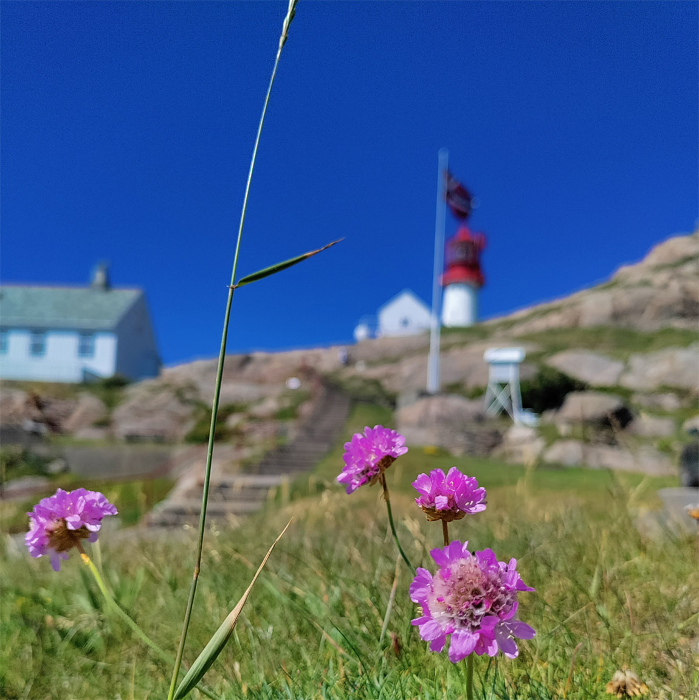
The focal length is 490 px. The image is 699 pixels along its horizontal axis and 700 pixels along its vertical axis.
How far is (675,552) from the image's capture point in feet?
8.78

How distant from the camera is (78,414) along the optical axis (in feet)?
75.5

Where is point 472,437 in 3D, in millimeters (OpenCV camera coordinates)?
(3967, 2811, 15867)

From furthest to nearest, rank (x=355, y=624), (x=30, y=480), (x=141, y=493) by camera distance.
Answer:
(x=30, y=480) → (x=141, y=493) → (x=355, y=624)

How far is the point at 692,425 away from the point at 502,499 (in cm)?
1394

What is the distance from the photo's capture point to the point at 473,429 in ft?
54.3

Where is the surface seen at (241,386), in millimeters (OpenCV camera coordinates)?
(-6050, 2050, 27453)

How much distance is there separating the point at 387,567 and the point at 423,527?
100 cm

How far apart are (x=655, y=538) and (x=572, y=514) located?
0.66 metres

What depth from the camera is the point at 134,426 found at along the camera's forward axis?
22141 mm

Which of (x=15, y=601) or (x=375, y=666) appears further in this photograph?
(x=15, y=601)

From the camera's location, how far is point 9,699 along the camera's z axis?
6.75ft

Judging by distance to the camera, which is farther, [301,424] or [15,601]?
[301,424]

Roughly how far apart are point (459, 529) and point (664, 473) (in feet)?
33.7

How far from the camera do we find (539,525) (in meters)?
3.01

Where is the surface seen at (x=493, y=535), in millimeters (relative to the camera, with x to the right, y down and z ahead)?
(830, 1068, 2842)

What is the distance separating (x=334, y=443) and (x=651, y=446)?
9.29 metres

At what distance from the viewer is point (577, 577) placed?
2273 millimetres

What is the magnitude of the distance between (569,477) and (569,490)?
10.6 ft

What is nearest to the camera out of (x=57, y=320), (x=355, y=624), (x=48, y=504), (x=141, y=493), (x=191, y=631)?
(x=48, y=504)

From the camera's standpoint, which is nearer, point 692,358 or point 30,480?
point 30,480

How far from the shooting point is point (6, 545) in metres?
4.95

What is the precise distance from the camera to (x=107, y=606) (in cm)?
248
